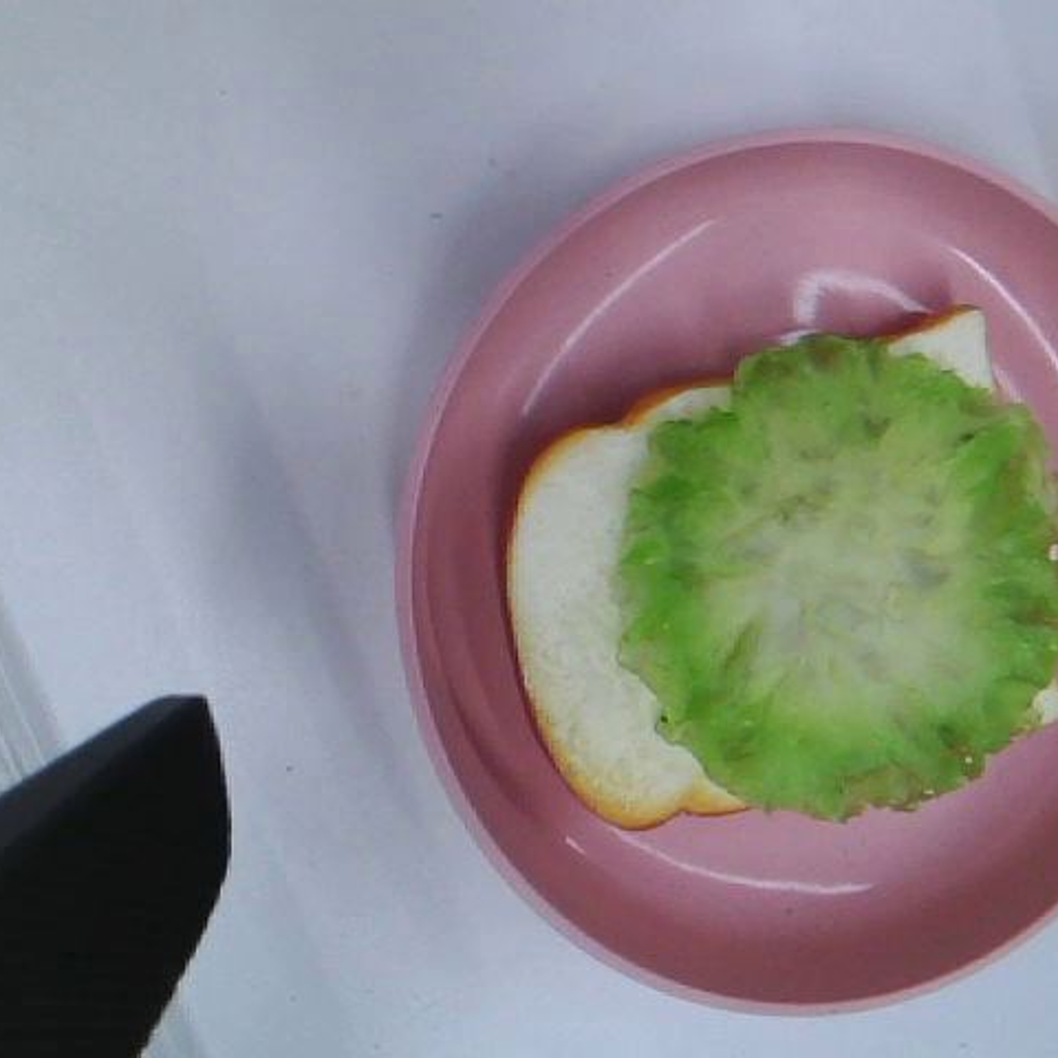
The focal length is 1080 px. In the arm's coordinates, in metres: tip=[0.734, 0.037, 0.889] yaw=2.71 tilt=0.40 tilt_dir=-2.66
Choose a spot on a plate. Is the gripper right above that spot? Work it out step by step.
Plate: at (752, 241)
Where the gripper would land: (494, 590)
Error right in the picture ≈ 0.065 m
Error up in the picture ≈ 0.085 m
Picture right, in the arm's axes = (cos(yaw), sin(yaw)) = (cos(2.71), sin(2.71)) = (-0.908, 0.418)
Picture up, in the arm's axes = (-sin(yaw), cos(yaw)) = (-0.418, -0.908)
Move = error right × picture right + error up × picture up = 0.065 × (-0.908, 0.418) + 0.085 × (-0.418, -0.908) = (-0.095, -0.050) m
Goal = tip + move = (0.734, 0.037) + (-0.095, -0.050) = (0.639, -0.013) m
Length of the move = √((-0.095)² + (-0.050)²) = 0.107 m
Lined up (within 0.02 m)? 0.107 ≥ 0.02, so no
